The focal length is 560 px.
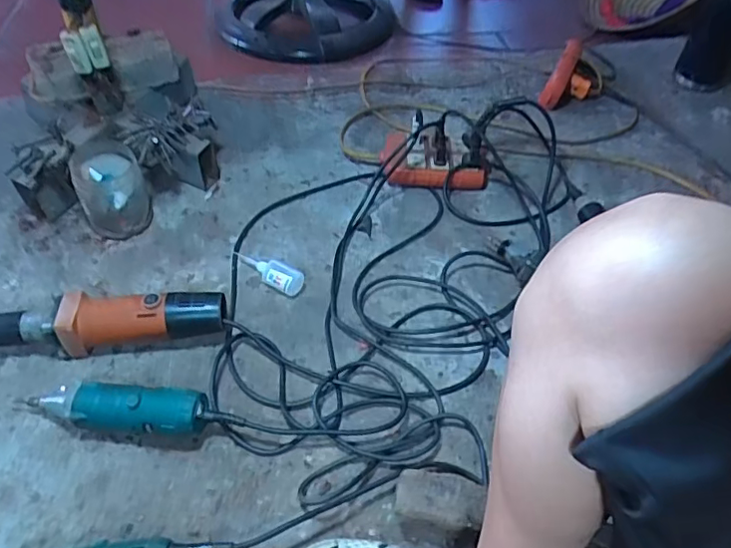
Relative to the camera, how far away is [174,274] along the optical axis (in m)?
0.82

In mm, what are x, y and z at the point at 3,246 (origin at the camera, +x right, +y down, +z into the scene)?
(-554, -42, 857)

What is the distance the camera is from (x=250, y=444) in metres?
0.65

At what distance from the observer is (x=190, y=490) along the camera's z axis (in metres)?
0.61

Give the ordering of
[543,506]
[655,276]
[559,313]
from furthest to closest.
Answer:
[543,506], [559,313], [655,276]

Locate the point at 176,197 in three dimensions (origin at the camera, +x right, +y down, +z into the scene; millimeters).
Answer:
(-317, -127, 935)

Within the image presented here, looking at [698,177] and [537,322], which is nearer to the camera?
[537,322]

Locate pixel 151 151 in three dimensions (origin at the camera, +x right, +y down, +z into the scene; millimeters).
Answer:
(-326, -186, 850)

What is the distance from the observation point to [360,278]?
2.709 feet

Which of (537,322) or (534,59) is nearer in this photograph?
(537,322)

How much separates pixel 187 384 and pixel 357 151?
51.4cm

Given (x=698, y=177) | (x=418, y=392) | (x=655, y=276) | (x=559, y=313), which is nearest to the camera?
(x=655, y=276)

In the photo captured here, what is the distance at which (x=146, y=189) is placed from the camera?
0.90 metres

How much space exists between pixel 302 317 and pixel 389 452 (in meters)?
0.23

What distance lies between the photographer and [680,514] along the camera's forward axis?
0.799 feet

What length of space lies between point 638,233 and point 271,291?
0.61 meters

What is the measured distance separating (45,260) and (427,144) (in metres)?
0.65

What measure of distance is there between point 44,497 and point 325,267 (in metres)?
0.45

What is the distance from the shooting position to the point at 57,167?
2.702 ft

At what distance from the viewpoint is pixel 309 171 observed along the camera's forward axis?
0.98 m

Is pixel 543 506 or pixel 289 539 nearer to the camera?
pixel 543 506

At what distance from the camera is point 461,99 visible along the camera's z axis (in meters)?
1.14

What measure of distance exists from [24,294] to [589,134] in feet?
3.20
